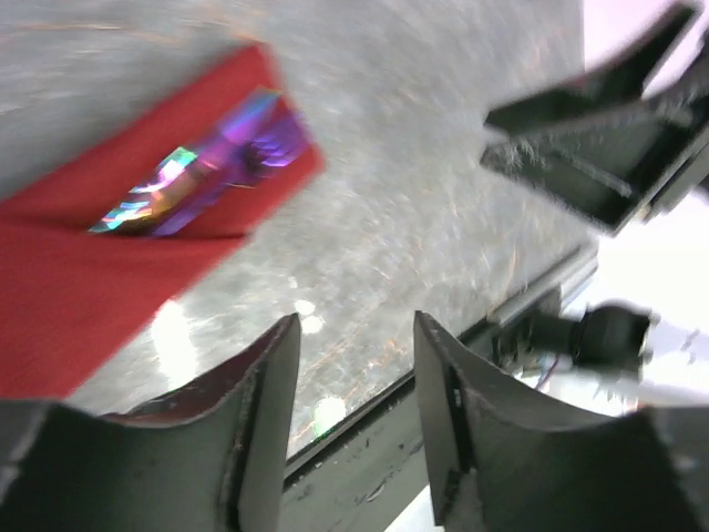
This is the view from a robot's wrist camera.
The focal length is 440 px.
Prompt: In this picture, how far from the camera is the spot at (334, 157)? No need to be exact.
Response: Roughly 33 cm

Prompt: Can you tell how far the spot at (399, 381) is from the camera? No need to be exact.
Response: Roughly 42 cm

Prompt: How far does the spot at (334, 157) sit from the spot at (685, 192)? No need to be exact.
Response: Roughly 22 cm

